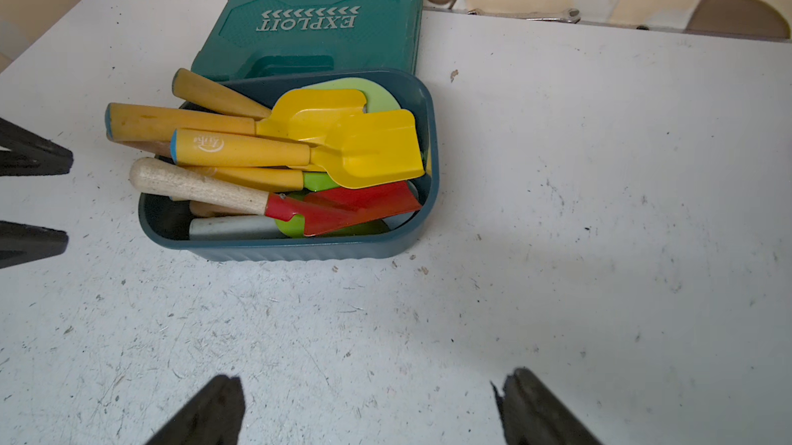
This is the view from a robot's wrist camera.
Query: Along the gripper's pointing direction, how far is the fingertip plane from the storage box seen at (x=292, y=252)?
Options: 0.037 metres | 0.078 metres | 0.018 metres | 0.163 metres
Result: 0.163 metres
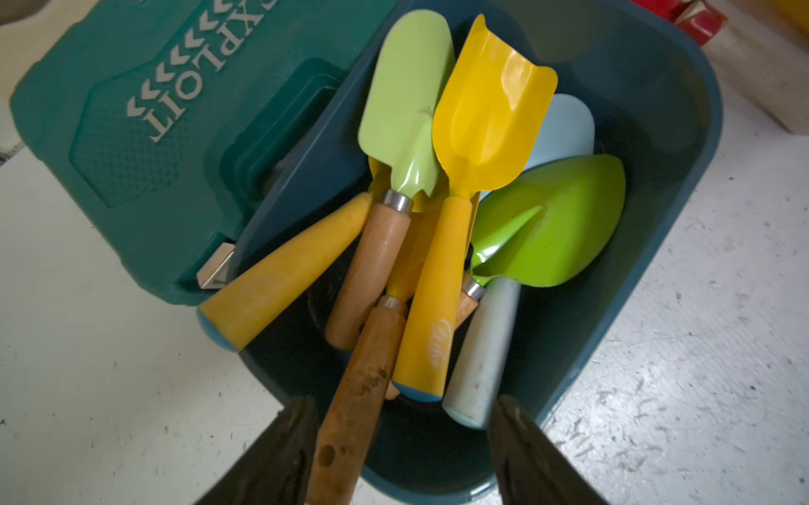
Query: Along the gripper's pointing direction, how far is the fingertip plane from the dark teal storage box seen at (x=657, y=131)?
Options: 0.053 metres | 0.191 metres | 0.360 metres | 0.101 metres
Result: 0.101 metres
